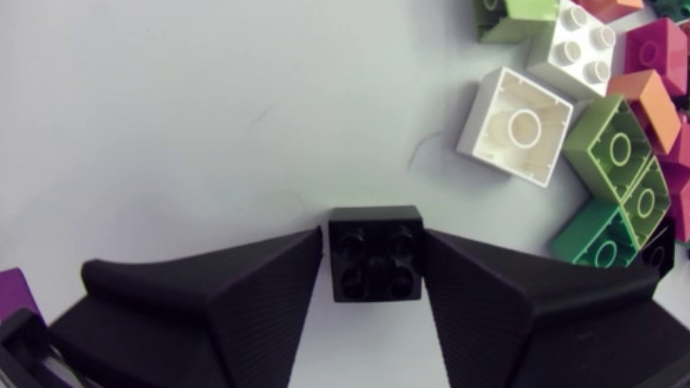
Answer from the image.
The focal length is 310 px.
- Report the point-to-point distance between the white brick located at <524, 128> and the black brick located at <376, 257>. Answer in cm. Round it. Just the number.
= 7
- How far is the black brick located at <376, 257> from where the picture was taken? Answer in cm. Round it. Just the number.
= 10
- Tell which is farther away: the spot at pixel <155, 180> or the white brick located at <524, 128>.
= spot at pixel <155, 180>
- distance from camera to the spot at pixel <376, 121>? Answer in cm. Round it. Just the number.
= 11
